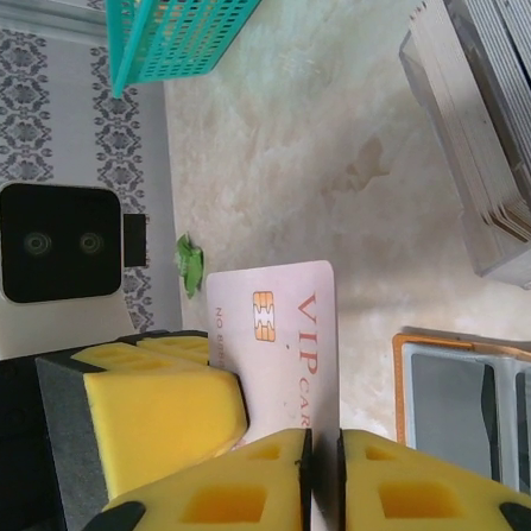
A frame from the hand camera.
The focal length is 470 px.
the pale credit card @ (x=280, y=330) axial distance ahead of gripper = 1.7 cm
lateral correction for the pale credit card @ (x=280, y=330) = left 0.9 cm
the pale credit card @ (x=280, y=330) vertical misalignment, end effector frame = up 1.8 cm
